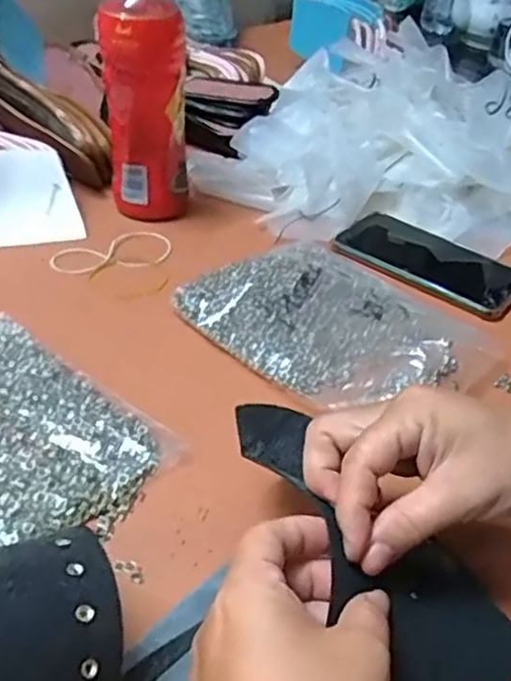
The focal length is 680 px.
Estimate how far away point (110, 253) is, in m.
0.554
